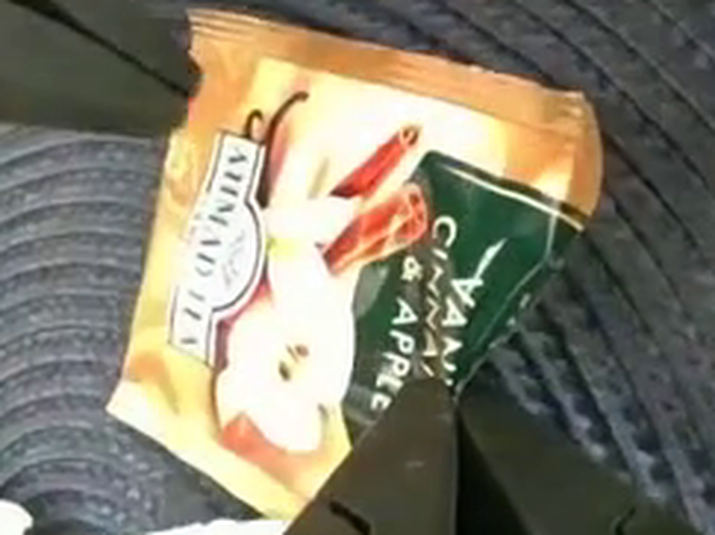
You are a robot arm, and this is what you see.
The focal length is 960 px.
The point at <572, 462> sits 8.1 centimeters from the camera.
The depth of the point at <13, 218> is 17.8 centimeters.
In camera coordinates, the point at <98, 257> has a depth of 16.5 centimeters.
The photo places the point at <622, 504> at a depth of 7.3 centimeters.
The actual distance between the point at <98, 257> and the point at <13, 218> is close to 2.4 centimeters.
The real-world distance between the point at <589, 22> and the point at <360, 230> is approximately 4.0 centimeters.
The camera is separated from the point at <589, 22> by 12.1 centimeters.
